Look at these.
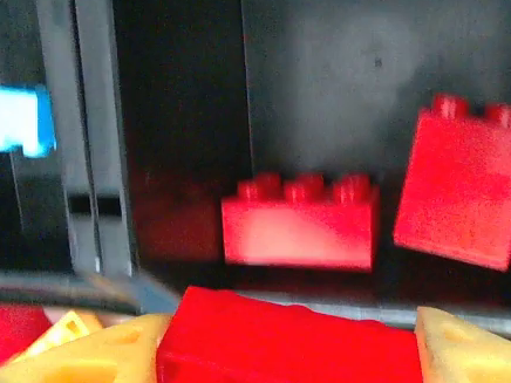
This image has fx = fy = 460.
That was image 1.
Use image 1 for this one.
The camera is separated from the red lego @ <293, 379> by 75 millimetres.
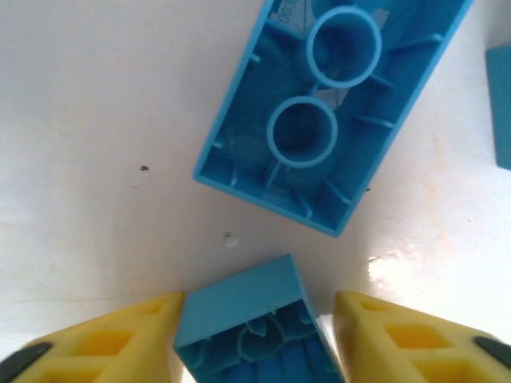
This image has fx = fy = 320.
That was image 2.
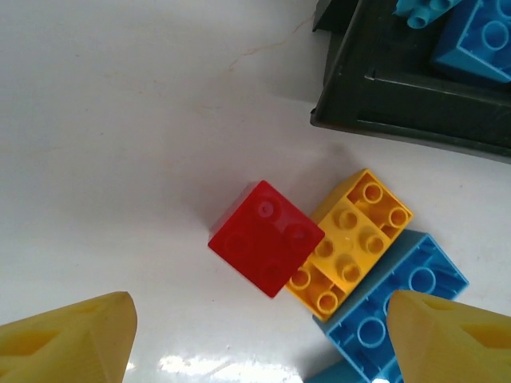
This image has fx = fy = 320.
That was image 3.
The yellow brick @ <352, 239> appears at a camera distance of 136 millimetres.
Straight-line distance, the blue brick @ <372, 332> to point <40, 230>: 154 millimetres.
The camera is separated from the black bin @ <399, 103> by 116 millimetres.
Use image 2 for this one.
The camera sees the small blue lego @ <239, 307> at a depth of 76 millimetres.
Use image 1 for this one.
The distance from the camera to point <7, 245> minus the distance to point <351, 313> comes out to 81 millimetres.
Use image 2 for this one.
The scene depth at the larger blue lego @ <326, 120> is 62 millimetres.
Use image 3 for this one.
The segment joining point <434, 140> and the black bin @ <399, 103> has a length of 26 millimetres.
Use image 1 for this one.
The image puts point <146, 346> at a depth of 80 millimetres.
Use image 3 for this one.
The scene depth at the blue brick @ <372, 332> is 137 millimetres.
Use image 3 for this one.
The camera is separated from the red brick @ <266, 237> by 111 millimetres.
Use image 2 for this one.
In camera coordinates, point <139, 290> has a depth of 90 millimetres.
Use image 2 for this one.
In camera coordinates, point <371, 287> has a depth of 95 millimetres.
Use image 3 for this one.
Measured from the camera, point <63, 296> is 140 millimetres away.
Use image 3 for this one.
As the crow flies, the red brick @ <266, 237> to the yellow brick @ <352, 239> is 46 millimetres.
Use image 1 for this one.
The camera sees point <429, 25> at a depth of 146 millimetres.
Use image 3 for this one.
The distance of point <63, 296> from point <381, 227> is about 146 millimetres.
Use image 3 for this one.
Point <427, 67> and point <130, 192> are 158 millimetres apart.
